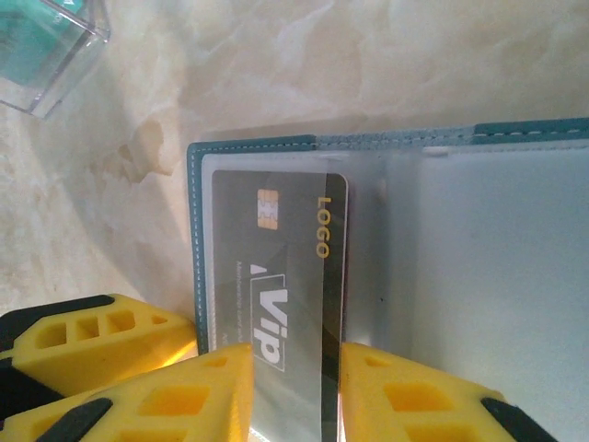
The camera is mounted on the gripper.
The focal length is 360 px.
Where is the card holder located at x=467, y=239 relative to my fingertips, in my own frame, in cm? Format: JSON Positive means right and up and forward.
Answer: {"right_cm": 3.5, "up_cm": 3.7, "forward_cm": -0.2}
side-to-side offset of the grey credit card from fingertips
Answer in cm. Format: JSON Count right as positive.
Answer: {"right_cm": -0.6}
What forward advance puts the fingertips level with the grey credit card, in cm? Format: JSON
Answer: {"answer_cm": 1.7}
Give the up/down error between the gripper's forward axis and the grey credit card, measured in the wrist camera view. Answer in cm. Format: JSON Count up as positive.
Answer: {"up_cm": 1.0}
